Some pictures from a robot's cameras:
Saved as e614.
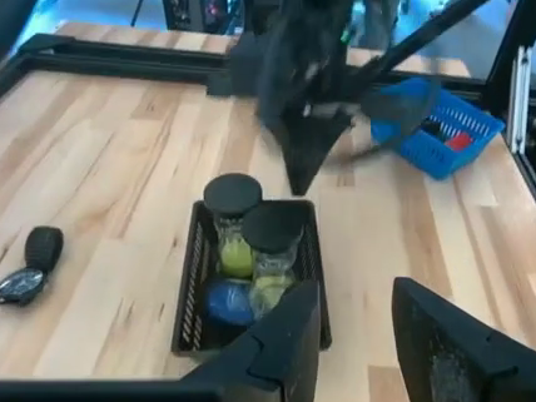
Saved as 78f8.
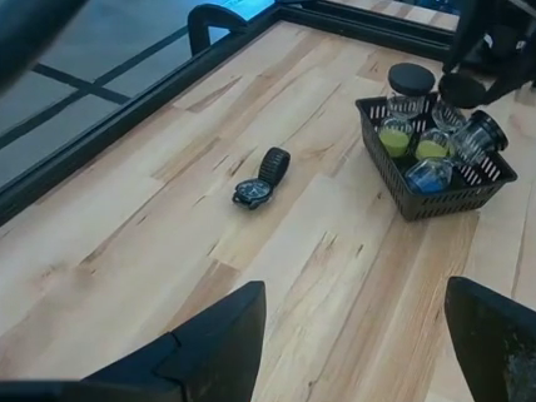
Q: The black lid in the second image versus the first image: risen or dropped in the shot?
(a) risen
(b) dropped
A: a
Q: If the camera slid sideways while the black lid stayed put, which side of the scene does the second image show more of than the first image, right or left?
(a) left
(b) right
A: a
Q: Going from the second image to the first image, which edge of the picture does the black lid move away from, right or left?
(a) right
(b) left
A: a
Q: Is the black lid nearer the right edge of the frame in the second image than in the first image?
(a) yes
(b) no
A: a
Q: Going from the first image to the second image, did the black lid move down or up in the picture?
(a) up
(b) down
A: a
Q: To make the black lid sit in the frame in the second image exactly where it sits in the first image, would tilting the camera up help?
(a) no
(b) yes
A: b
